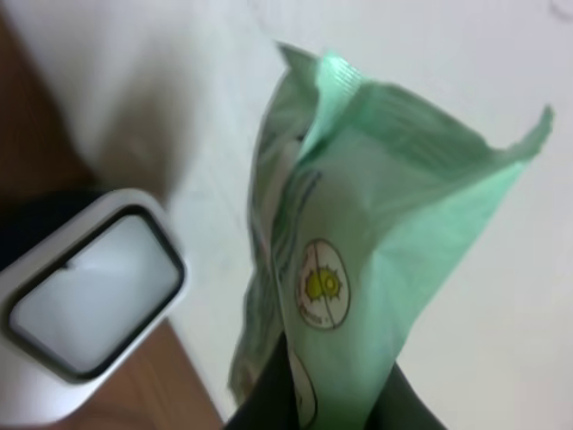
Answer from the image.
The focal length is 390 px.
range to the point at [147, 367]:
0.34 meters.
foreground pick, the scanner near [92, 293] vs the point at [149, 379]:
The scanner near [92, 293].
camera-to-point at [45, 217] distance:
0.21 meters.
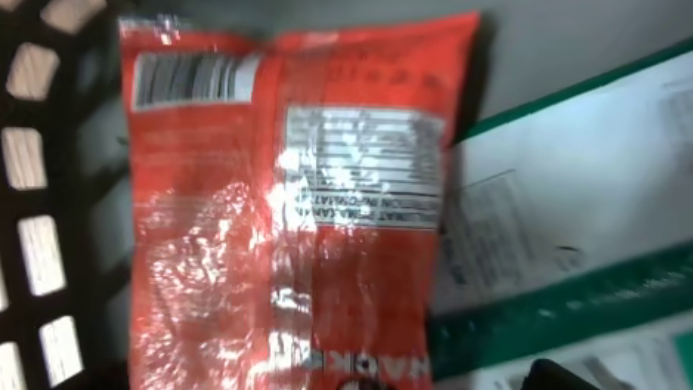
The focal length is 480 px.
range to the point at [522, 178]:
0.14 meters.
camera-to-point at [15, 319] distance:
0.14 meters.
